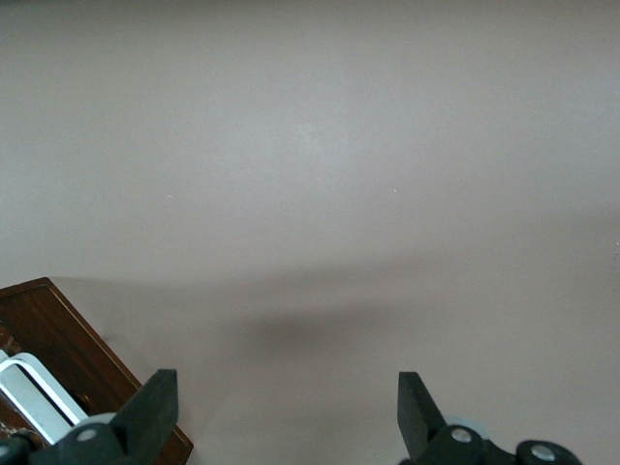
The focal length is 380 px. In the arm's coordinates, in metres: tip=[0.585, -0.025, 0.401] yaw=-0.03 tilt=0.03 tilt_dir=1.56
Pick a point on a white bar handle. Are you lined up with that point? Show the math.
White bar handle: at (34, 397)
Going straight down, the gripper lands at: (303, 236)
Error right in the image ≈ -0.299 m
Error up in the image ≈ -0.155 m
Image right, in the arm's axes = (cos(yaw), sin(yaw)) = (cos(-0.03), sin(-0.03)) = (1.000, -0.030)
Image up, in the arm's axes = (-sin(yaw), cos(yaw)) = (0.030, 1.000)
Move = error right × image right + error up × image up = -0.299 × (1.000, -0.030) + (-0.155) × (0.030, 1.000) = (-0.304, -0.146) m
New position = tip + move = (0.585, -0.025) + (-0.304, -0.146) = (0.281, -0.171) m
Distance to move = √((-0.304)² + (-0.146)²) = 0.337 m
Lined up (within 0.02 m)? 0.337 ≥ 0.02, so no
